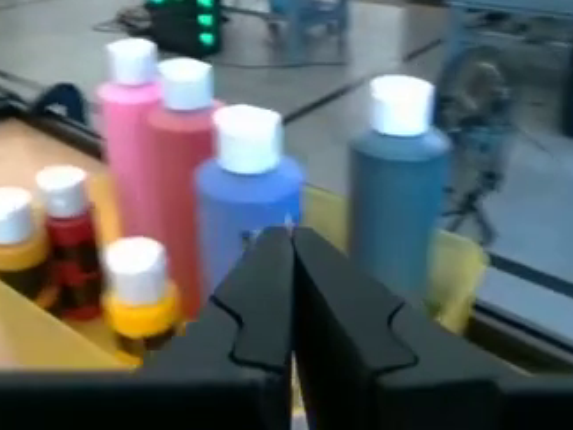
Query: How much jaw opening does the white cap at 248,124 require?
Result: 1.1 inches
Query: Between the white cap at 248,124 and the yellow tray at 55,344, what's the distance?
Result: 6.0 inches
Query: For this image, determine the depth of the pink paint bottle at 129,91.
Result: 13.9 inches
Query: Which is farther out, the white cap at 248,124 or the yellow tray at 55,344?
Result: the yellow tray
